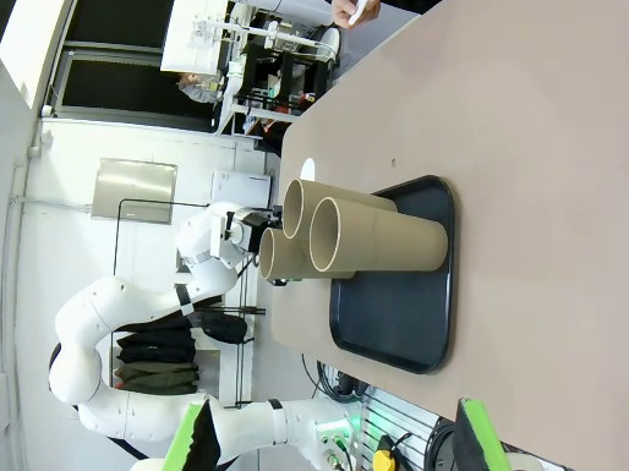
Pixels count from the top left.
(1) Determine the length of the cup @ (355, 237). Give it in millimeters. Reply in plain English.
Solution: Maybe 171 millimeters.
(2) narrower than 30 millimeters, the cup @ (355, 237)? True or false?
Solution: False
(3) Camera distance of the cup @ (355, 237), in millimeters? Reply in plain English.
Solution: The cup @ (355, 237) sits about 479 millimeters away.
